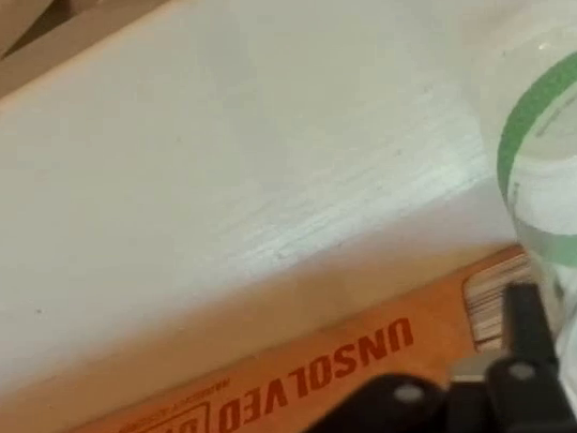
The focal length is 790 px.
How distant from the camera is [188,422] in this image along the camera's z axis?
29.2cm

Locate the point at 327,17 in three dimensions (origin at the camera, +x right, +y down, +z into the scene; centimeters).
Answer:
(1.1, -5.7, 22.8)

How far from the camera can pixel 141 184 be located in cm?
26.1

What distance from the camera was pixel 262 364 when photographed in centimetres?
29.6

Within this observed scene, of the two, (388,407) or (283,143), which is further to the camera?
(283,143)

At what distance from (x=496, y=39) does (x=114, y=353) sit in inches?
6.96

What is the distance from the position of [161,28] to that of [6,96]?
5.1cm

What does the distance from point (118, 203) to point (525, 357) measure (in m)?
0.17

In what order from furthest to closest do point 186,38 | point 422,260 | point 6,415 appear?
point 6,415
point 422,260
point 186,38

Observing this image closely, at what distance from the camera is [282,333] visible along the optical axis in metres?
0.30

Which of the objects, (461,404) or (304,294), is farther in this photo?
(304,294)

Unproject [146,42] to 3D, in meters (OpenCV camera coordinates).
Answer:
(-0.039, -0.049, 0.235)

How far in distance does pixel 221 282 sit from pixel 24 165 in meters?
0.07

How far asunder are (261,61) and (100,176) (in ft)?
0.21

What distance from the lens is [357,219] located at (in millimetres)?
267

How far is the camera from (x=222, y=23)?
0.757 feet

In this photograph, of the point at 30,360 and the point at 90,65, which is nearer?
the point at 90,65

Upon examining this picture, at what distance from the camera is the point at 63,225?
271 millimetres

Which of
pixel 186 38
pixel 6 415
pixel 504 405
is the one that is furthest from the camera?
pixel 6 415

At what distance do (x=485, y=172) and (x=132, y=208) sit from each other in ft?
0.38

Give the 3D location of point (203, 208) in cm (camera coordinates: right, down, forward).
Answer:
(-2.6, -0.2, 26.6)

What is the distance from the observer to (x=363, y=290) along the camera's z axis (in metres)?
0.28

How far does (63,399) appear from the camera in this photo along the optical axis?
12.43 inches
